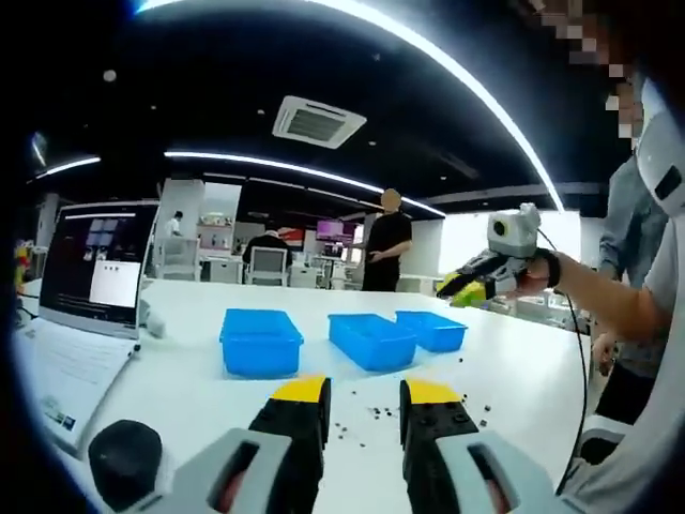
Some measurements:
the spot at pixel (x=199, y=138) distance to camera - 224 cm
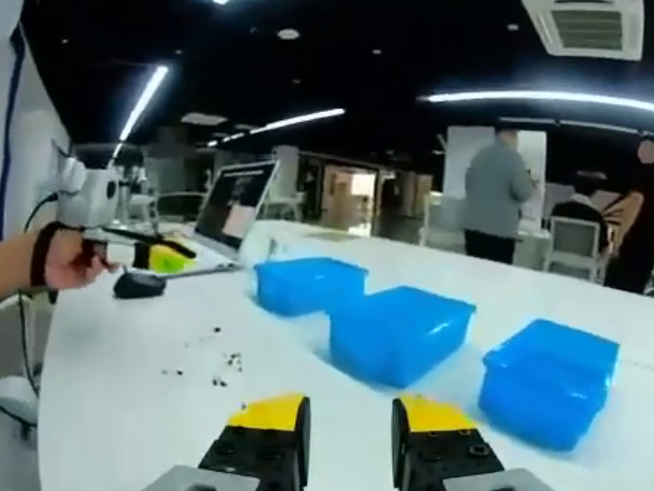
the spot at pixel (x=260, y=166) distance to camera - 75 cm
